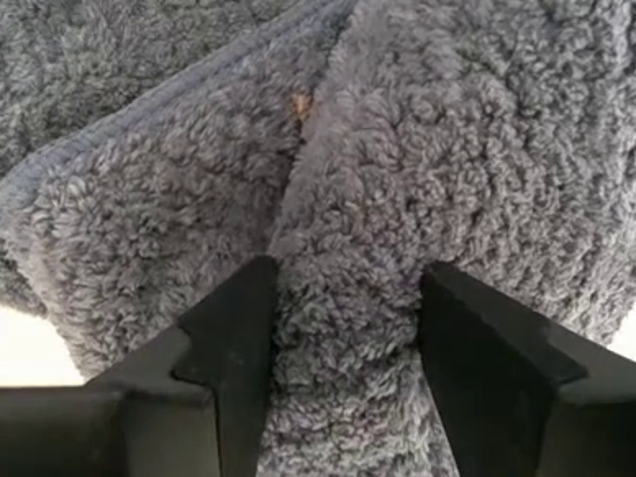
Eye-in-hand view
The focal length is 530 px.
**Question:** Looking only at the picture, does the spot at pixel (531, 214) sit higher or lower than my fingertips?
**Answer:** higher

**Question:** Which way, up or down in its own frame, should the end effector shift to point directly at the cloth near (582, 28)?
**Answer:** up

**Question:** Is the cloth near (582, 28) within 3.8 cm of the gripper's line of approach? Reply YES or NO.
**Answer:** NO

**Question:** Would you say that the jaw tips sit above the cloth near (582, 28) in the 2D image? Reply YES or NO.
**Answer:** NO

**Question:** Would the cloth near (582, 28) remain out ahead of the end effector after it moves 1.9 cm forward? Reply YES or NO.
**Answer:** NO

